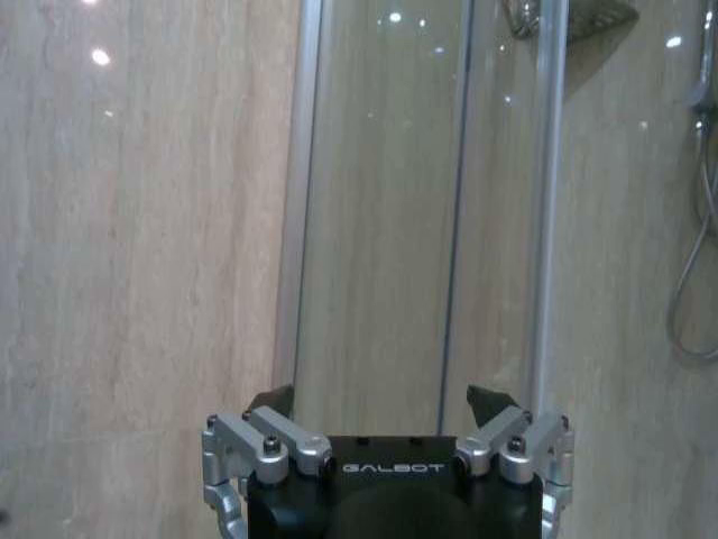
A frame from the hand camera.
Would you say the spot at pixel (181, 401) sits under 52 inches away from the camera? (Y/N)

Y

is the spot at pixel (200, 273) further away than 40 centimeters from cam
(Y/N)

Y

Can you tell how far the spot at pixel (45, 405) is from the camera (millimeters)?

507 millimeters

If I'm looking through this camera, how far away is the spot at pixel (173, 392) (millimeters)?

595 millimeters

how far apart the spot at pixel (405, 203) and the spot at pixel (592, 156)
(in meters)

0.899 meters

